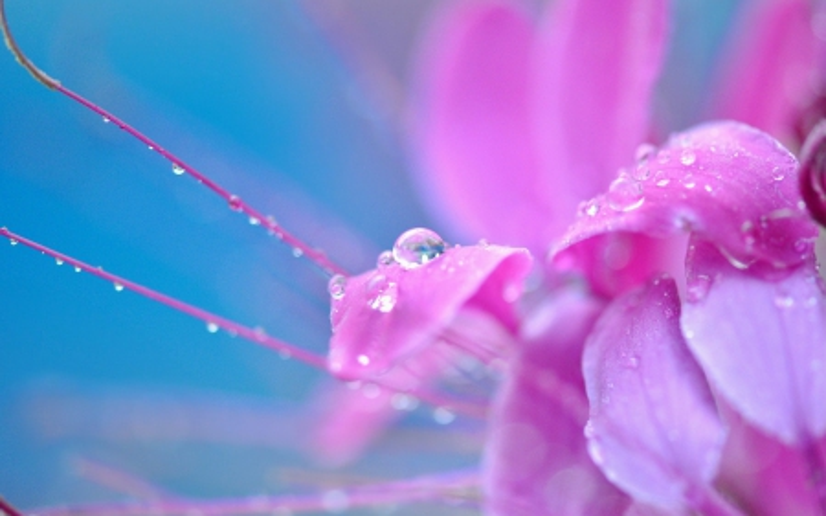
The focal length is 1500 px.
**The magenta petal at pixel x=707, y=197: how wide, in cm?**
Approximately 0.9 centimeters.

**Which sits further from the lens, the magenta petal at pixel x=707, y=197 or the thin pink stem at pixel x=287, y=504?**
The thin pink stem is further away.

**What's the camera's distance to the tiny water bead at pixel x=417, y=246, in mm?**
Roughly 93 millimeters from the viewpoint.

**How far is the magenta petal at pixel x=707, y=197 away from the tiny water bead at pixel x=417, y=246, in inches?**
Estimated: 0.7 inches.

